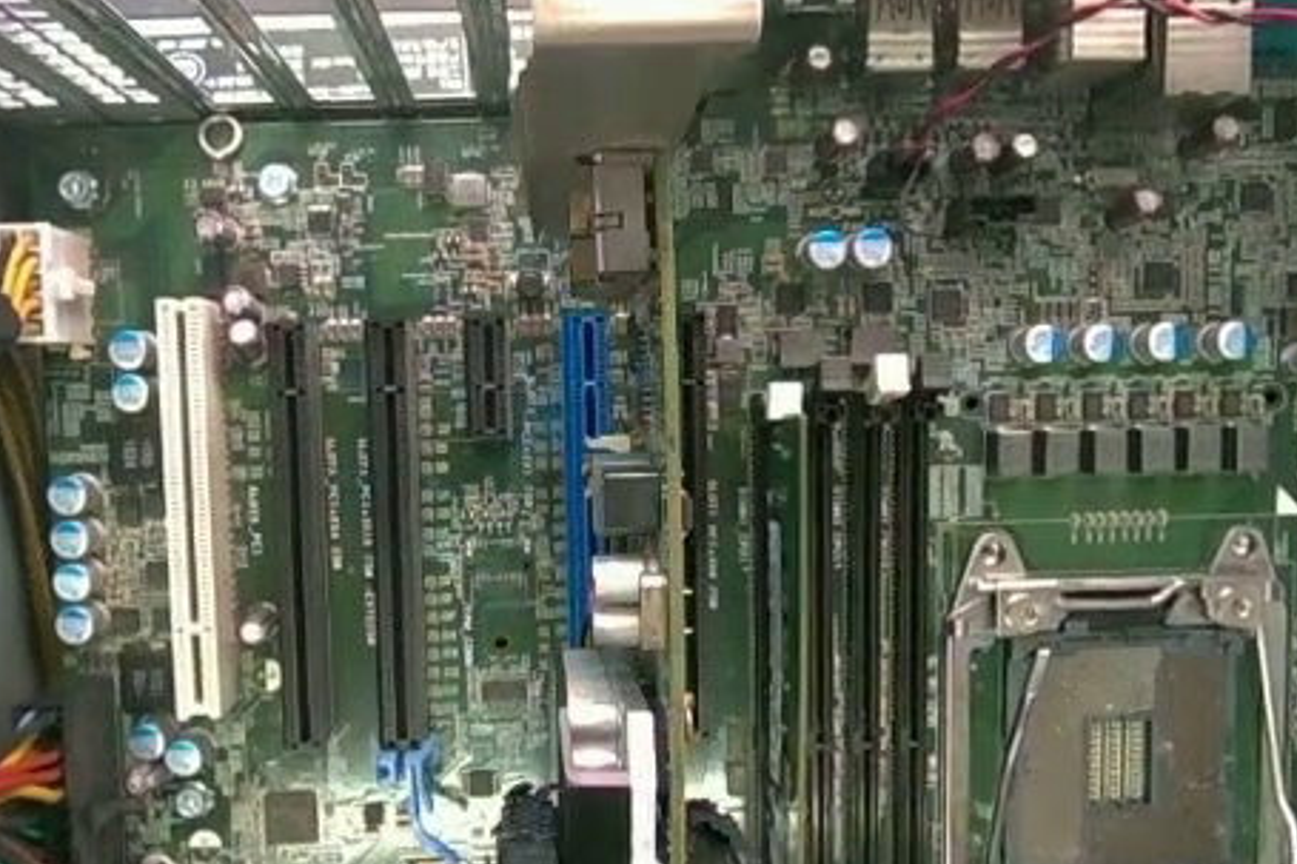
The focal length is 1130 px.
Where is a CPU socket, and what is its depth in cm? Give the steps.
Pixel: (1118, 811)
Opposite edges: (947, 741), (1283, 738)
Size in pixels = √((1283 - 947)² + (741 - 738)²) = 336 px
Physical size ≈ 7.3 cm
Depth = focal length · physical size / size in pixels = 1130 · 7.3 / 336 = 24.6 cm
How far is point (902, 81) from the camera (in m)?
0.228
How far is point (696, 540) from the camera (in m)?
0.241
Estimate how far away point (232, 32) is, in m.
0.183
